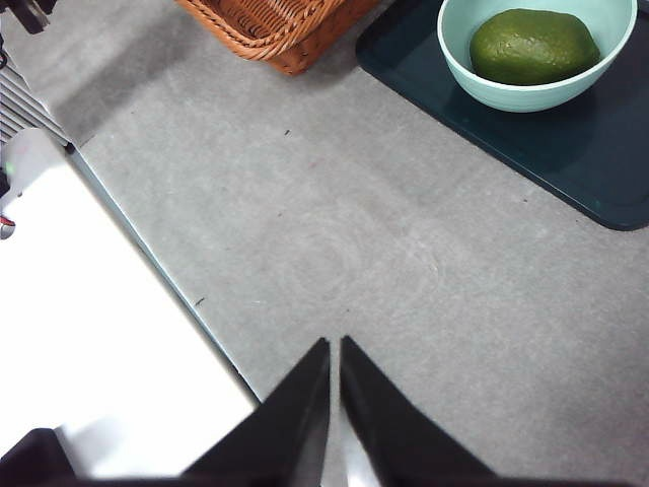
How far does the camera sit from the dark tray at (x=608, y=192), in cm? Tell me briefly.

Looks like 29.9 cm.

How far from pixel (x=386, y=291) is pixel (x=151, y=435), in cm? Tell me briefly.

Estimated: 19.3 cm.

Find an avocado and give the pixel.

(x=535, y=47)

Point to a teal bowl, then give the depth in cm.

(x=477, y=86), 30.0 cm

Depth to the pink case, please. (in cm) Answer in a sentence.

I can't answer that: there isn't a pink case in the photo.

